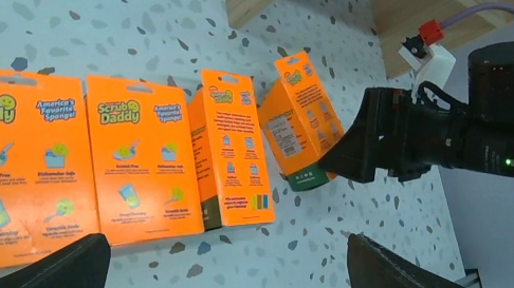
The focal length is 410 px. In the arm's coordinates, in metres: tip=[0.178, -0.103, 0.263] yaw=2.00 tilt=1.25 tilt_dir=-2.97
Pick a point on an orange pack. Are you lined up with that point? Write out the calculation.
Orange pack: pixel (15, 139)
Spot straight below the gripper: (46, 278)
Error right in the picture ~ -0.046 m
Error up in the picture ~ 0.098 m
Picture right, in the arm's axes = (cos(yaw), sin(yaw)) = (cos(2.00), sin(2.00)) = (-0.416, 0.909)
Picture up, in the arm's axes = (-sin(yaw), cos(yaw)) = (-0.909, -0.416)
Move = error right * picture right + error up * picture up = -0.046 * (-0.416, 0.909) + 0.098 * (-0.909, -0.416) = (-0.070, -0.083) m
New position = tip + move = (0.178, -0.103) + (-0.070, -0.083) = (0.108, -0.186) m
Length of the move = sqrt((-0.070)**2 + (-0.083)**2) = 0.109 m
Lined up (within 0.02 m)? 0.109 >= 0.02, so no
